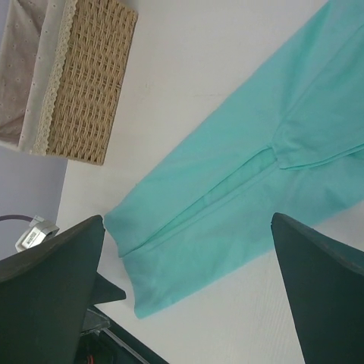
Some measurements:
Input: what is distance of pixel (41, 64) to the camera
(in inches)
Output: 20.8 inches.
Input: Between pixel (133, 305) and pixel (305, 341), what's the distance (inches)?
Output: 19.4 inches.
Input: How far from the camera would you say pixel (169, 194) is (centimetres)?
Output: 52.2 centimetres.
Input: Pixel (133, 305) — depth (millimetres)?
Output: 549 millimetres.
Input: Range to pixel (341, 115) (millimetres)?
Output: 352 millimetres.
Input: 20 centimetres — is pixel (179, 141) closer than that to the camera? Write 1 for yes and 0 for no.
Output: 0
